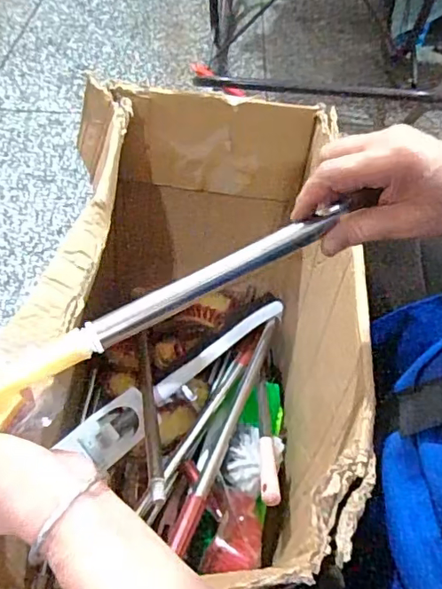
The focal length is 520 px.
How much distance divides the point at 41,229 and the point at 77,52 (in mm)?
801

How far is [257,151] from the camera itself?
659mm

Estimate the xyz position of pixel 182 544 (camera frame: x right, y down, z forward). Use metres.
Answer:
(-0.041, 0.258, 0.544)

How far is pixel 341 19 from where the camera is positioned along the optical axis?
1.86 metres

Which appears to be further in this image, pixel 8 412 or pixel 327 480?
pixel 327 480

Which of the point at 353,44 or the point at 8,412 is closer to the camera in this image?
the point at 8,412

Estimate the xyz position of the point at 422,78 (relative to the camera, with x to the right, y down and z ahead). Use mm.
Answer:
(640, -691, 1702)

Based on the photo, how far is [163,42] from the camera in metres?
1.67

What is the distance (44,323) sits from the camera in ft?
1.46

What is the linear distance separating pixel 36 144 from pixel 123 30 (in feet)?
2.13

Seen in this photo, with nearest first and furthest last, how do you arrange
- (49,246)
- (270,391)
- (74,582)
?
1. (74,582)
2. (270,391)
3. (49,246)

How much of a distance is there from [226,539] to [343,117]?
46.89 inches

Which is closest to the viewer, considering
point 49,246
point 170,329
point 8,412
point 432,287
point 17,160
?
point 8,412

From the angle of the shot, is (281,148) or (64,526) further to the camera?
(281,148)

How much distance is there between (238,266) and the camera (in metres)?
0.34

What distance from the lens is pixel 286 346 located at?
83.1 cm

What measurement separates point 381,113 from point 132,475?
3.740 feet

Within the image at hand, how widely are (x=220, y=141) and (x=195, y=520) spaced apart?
0.44 meters

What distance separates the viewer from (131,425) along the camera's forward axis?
2.325 ft

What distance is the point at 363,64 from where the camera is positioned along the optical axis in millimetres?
1660

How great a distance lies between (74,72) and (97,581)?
1580 mm

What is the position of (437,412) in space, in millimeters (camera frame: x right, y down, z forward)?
(134, 74, 342)

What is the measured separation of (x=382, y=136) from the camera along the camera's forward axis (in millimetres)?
329
